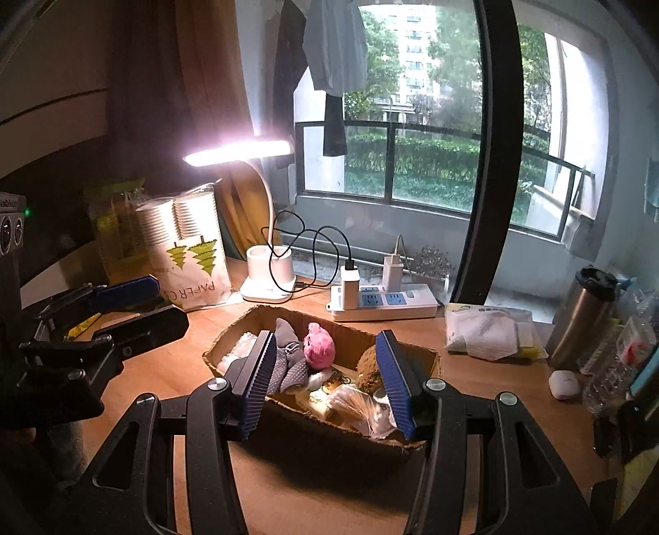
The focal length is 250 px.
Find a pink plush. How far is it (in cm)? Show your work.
Position in the image: (319, 347)
Edges: (319, 324), (319, 371)
Size in the image = 371 - 324 = 47 px
Physical size ≈ 5.7 cm
Depth = focal length · physical size / size in the image = 250 · 5.7 / 47 = 30.3 cm
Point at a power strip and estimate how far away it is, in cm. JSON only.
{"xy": [383, 302], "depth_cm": 42.5}
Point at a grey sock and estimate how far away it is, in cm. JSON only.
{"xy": [288, 361], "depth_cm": 28.7}
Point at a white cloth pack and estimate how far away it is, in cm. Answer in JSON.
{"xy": [485, 333], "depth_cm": 32.9}
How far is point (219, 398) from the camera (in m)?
0.069
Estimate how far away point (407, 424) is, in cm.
6.8
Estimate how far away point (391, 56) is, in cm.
37.7
